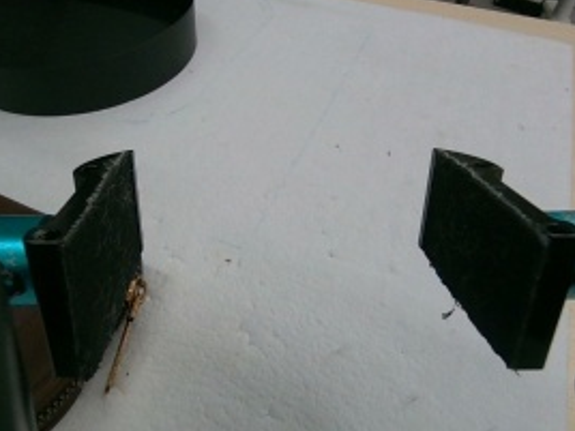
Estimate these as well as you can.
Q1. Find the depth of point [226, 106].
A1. Roughly 260 mm.

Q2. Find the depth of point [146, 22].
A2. Roughly 323 mm.

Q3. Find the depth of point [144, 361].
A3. Roughly 158 mm.

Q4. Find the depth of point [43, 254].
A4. Roughly 71 mm.

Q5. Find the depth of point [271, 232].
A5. Roughly 200 mm.

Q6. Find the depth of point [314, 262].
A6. Roughly 191 mm.

